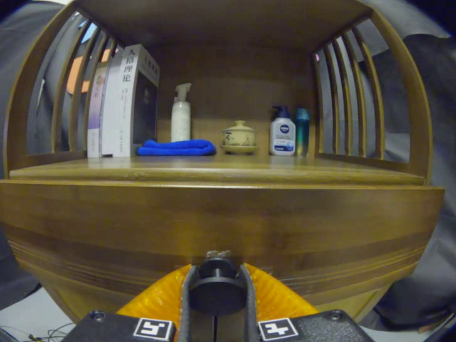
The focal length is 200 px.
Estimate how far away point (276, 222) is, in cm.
14.4
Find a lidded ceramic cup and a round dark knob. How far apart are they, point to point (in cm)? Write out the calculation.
Lidded ceramic cup: pixel (239, 136), depth ≈ 42.2 cm
Round dark knob: pixel (216, 286), depth ≈ 10.4 cm
Gap in the image plane ≈ 19.6 cm
Depth gap = 42.2 - 10.4 = 31.8 cm
Straight-line distance = sqrt(gap in the image plane^2 + depth gap^2) = sqrt(19.6^2 + 31.8^2) = 37.4 cm
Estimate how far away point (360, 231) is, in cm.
14.9
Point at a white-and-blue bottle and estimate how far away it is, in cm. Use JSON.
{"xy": [283, 133], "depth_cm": 45.9}
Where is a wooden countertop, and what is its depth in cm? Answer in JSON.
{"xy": [216, 171], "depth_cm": 15.1}
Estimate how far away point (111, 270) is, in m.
0.149
